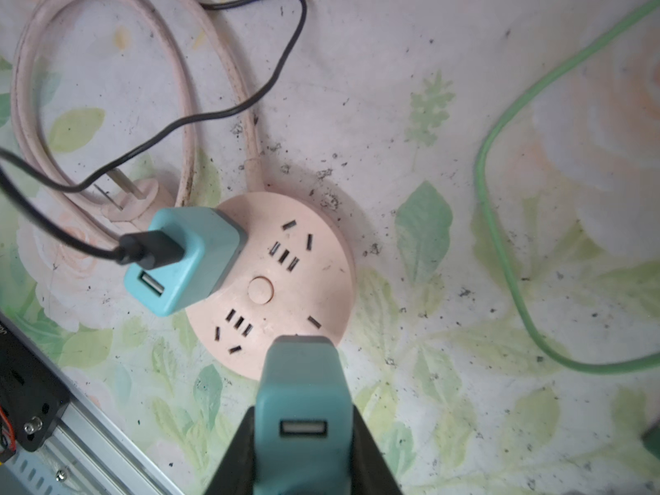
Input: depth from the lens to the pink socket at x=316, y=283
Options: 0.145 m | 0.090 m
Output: 0.145 m
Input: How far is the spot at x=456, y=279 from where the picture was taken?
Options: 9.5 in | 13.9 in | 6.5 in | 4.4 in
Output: 6.5 in
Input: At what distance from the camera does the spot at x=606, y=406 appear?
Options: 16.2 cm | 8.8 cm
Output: 16.2 cm
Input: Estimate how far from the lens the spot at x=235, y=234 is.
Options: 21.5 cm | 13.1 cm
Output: 13.1 cm
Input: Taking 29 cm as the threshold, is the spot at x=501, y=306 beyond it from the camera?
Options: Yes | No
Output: No
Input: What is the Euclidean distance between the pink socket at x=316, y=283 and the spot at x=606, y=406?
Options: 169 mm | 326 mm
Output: 169 mm
